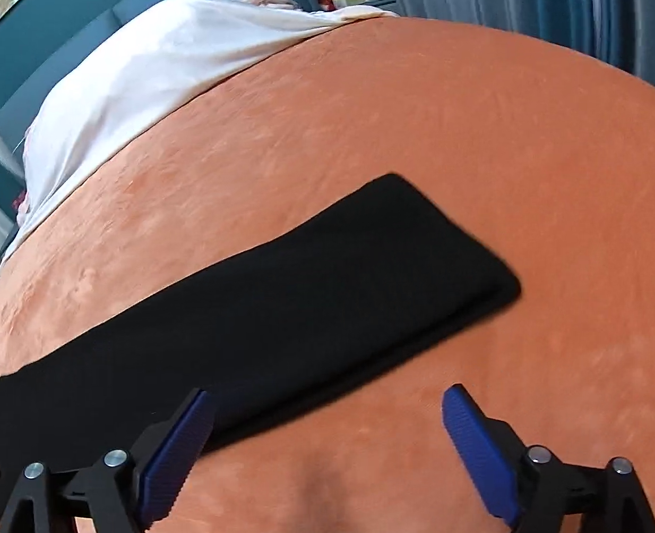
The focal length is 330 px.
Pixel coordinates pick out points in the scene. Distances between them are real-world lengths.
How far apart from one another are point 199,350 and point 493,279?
197 mm

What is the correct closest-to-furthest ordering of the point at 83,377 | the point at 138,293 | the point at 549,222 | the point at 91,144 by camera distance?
1. the point at 549,222
2. the point at 83,377
3. the point at 138,293
4. the point at 91,144

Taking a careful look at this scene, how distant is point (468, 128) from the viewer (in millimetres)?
293

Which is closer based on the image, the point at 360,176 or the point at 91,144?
the point at 360,176

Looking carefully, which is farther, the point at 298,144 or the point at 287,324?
the point at 298,144

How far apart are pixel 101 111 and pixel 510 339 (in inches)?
45.24

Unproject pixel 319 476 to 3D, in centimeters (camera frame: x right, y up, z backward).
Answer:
(-0.4, -10.5, -14.1)

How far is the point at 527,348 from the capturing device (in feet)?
0.48

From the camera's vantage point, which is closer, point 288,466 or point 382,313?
point 288,466

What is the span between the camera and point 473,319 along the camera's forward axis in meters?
0.17

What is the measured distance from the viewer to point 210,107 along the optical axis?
0.67m

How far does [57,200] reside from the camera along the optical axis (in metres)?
0.81

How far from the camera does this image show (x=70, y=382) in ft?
0.79

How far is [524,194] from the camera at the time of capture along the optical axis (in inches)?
8.56

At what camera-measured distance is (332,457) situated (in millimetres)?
145

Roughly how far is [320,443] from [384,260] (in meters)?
0.12

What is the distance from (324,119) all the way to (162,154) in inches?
14.22

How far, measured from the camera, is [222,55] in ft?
2.67

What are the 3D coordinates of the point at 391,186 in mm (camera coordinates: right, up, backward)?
(49, 62, -244)

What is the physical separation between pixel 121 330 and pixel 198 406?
22.1cm

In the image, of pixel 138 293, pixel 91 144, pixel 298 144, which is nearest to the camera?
pixel 138 293

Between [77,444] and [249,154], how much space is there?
0.38 metres

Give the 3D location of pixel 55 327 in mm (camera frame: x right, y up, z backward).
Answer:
(-383, -74, -335)
